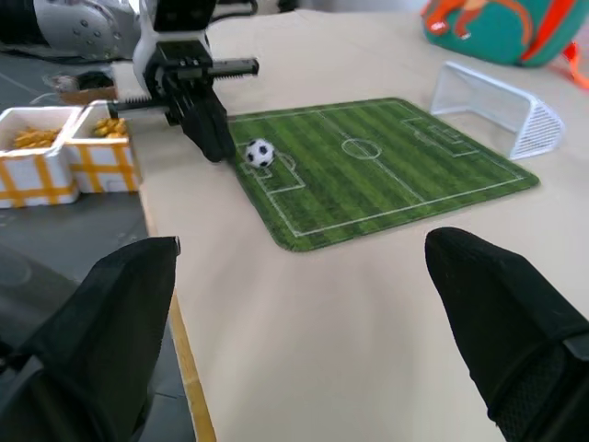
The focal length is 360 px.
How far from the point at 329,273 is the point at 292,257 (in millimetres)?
24

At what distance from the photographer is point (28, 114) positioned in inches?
53.19

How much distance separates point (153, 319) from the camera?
0.271 ft

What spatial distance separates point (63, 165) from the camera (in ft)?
4.079

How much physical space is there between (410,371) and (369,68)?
45.1 centimetres

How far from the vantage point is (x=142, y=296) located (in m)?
0.077

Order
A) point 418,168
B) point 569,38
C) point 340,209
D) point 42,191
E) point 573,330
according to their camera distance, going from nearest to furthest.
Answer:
point 573,330 < point 340,209 < point 418,168 < point 569,38 < point 42,191

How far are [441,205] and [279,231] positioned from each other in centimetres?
11.9

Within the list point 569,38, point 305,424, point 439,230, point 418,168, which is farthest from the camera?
point 569,38

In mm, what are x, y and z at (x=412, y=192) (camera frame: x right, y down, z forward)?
(91, -20, 268)

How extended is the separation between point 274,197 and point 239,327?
0.352ft

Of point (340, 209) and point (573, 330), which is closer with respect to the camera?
point (573, 330)

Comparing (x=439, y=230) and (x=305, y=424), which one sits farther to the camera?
(x=305, y=424)

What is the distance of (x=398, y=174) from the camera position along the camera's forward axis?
0.943 feet

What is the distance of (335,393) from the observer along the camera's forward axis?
0.151 meters

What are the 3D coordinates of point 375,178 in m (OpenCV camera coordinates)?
(0.067, -0.033, 0.282)

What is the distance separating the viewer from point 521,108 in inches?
13.70

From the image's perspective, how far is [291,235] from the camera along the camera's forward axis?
226 mm

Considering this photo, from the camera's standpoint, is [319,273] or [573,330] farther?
[319,273]

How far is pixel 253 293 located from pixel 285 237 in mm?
47

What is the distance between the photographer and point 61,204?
4.357 feet

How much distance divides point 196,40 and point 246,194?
0.141 metres

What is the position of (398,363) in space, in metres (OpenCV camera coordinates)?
(0.048, 0.064, 0.162)
